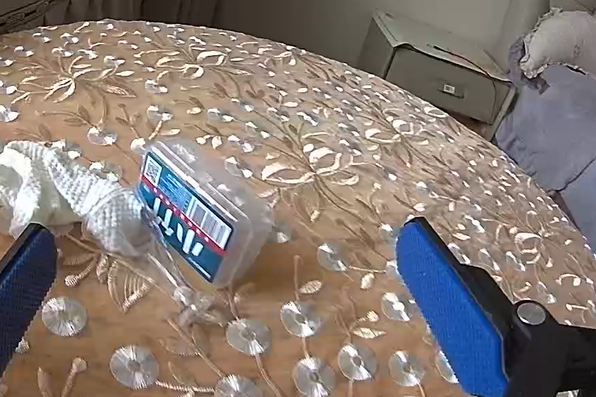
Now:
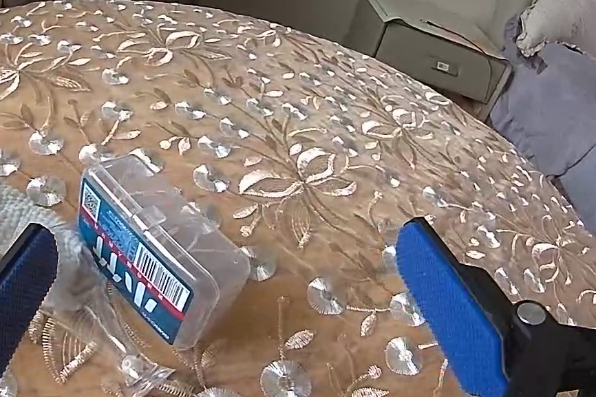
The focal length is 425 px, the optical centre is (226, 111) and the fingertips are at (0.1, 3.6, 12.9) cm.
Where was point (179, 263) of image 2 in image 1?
[224, 209]
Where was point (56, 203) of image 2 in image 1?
[115, 180]
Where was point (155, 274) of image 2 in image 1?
[204, 220]
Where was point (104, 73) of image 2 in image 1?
[147, 83]
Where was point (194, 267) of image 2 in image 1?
[235, 211]
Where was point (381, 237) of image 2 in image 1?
[378, 217]
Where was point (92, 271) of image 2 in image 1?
[150, 227]
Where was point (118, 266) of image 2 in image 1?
[171, 220]
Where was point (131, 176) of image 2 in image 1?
[183, 153]
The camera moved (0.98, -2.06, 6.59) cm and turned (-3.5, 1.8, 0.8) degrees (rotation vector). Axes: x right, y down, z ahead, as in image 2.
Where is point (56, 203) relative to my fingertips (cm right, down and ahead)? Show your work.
In image 1: (115, 180)
Lens distortion: too large to triangulate
Estimated depth ≈ 22.9 cm
Right of the camera ≈ -9.9 cm
Down from the camera ≈ 5.3 cm
Offset = (right, down, depth) - fingertips = (-9.9, 5.3, 22.9) - (0.1, 3.6, 12.9) = (-10.0, 1.7, 10.0) cm
If I closed now, would that point be between the fingertips? no
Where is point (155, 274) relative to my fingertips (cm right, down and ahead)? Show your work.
In image 1: (204, 220)
Lens distortion: too large to triangulate
Estimated depth ≈ 16.0 cm
Right of the camera ≈ -2.9 cm
Down from the camera ≈ 6.5 cm
Offset = (right, down, depth) - fingertips = (-2.9, 6.5, 16.0) - (0.1, 3.6, 12.9) = (-3.0, 2.9, 3.1) cm
If I closed now, would that point be between the fingertips? no
